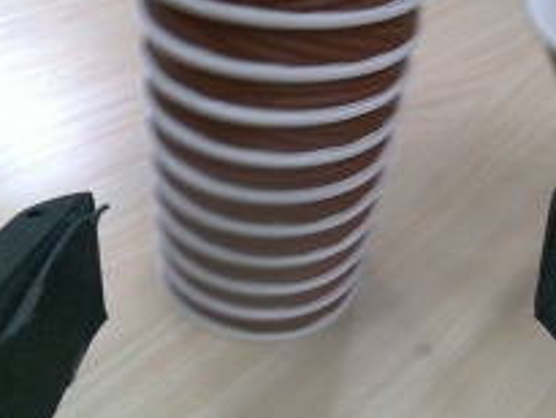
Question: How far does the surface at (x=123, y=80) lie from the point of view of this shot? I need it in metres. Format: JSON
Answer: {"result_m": 0.365}

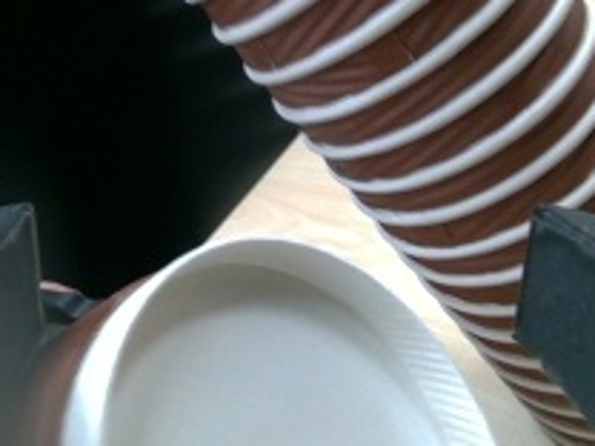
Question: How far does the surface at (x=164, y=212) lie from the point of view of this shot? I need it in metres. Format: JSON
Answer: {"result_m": 1.319}

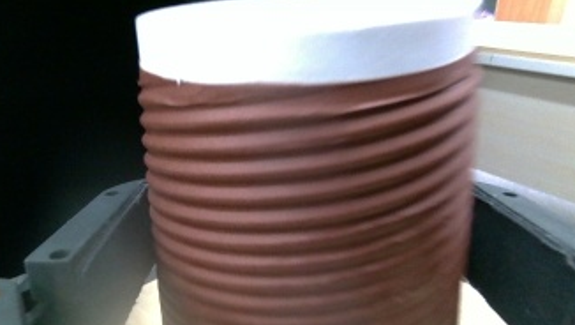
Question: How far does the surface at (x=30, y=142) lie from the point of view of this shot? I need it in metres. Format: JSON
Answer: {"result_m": 1.002}

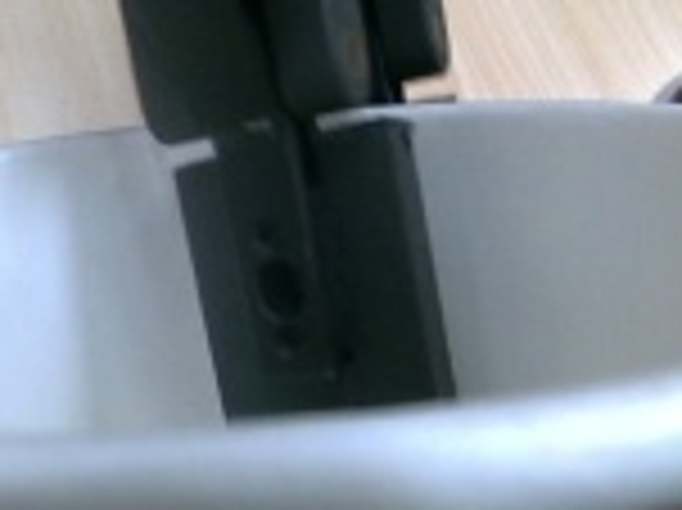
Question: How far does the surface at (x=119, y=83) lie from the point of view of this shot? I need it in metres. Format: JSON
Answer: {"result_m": 0.259}

